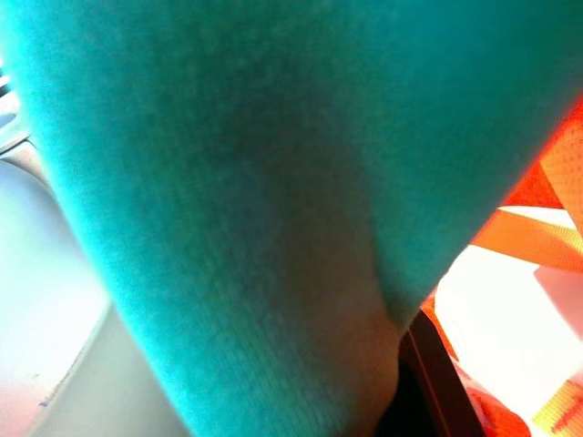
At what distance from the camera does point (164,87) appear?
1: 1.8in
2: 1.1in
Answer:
1: 1.8in
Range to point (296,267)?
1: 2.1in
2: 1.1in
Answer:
1: 2.1in
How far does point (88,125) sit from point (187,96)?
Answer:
0.5in
